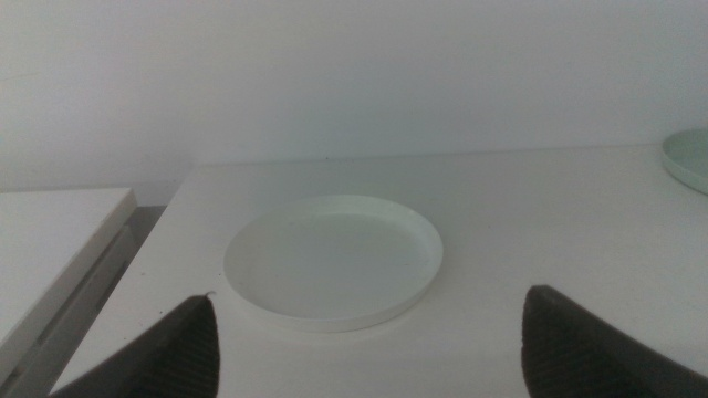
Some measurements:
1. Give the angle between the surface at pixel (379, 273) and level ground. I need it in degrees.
1°
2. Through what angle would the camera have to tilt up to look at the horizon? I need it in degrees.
28°
